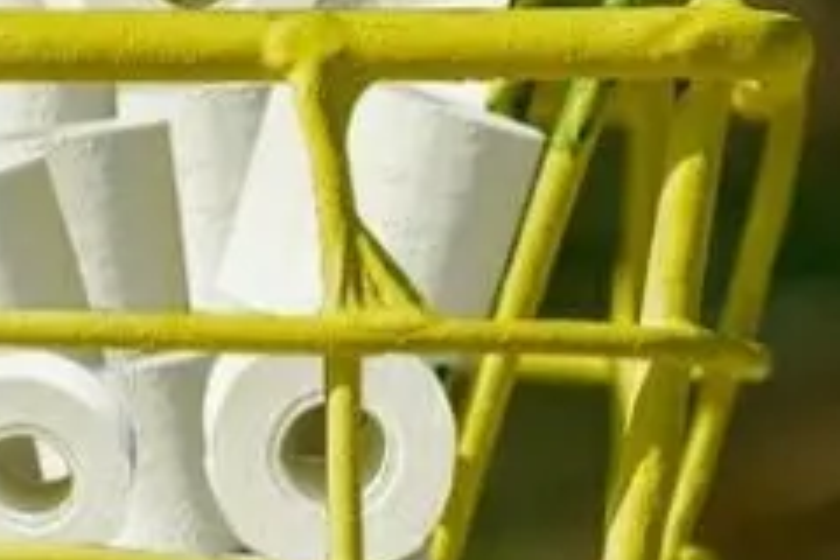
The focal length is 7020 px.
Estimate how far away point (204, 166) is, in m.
0.309
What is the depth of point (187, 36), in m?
0.285
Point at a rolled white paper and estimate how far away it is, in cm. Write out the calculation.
Position in the image: (397, 194)
Edges: (232, 236), (537, 166)
Apparent span = sqrt((537 - 232)^2 + (236 - 166)^2) = 313 px
Physical span ≈ 1.3 cm
Distance from the camera = focal length * physical span / apparent span = 7020 * 1.3 / 313 = 29.2 cm
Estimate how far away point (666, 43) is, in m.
0.284
